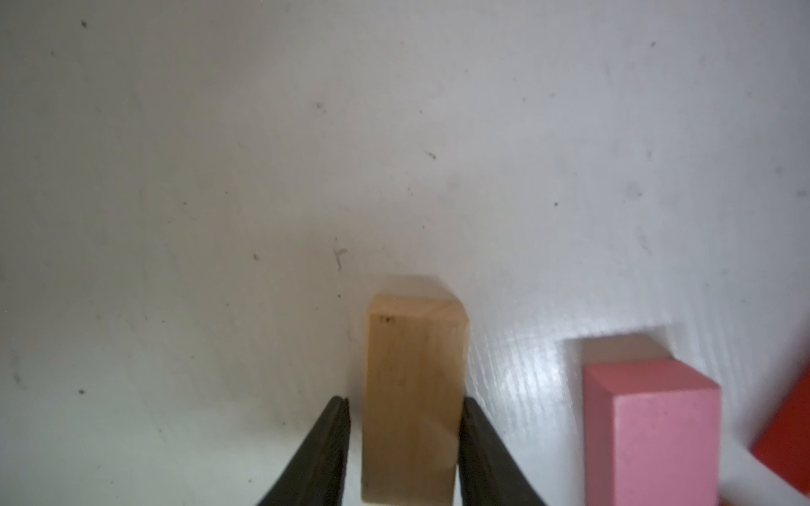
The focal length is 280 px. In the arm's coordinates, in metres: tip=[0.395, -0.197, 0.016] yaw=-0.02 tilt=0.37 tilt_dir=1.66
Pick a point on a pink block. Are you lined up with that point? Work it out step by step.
Pink block: at (653, 429)
Where the gripper would land: (404, 411)
Gap right in the picture ~ 0.070 m
Gap up in the picture ~ 0.004 m
Picture right, in the arm's axes = (cos(yaw), sin(yaw)) = (cos(-0.02), sin(-0.02)) = (1.000, -0.020)
Picture up, in the arm's axes = (-sin(yaw), cos(yaw)) = (0.020, 1.000)
Move = gap right * picture right + gap up * picture up = 0.070 * (1.000, -0.020) + 0.004 * (0.020, 1.000) = (0.070, 0.003) m
Goal = tip + move = (0.395, -0.197) + (0.070, 0.003) = (0.465, -0.194) m
Length of the move = sqrt(0.070**2 + 0.003**2) = 0.070 m
Lined up (within 0.02 m)? 0.070 >= 0.02, so no
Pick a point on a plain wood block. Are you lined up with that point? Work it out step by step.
Plain wood block: at (414, 372)
Where the gripper would land: (404, 411)
Gap right in the picture ~ 0.004 m
Gap up in the picture ~ 0.021 m
Picture right, in the arm's axes = (cos(yaw), sin(yaw)) = (cos(-0.02), sin(-0.02)) = (1.000, -0.020)
Picture up, in the arm's axes = (-sin(yaw), cos(yaw)) = (0.020, 1.000)
Move = gap right * picture right + gap up * picture up = 0.004 * (1.000, -0.020) + 0.021 * (0.020, 1.000) = (0.004, 0.021) m
Goal = tip + move = (0.395, -0.197) + (0.004, 0.021) = (0.399, -0.176) m
Length of the move = sqrt(0.004**2 + 0.021**2) = 0.021 m
Lined up (within 0.02 m)? 0.021 >= 0.02, so no
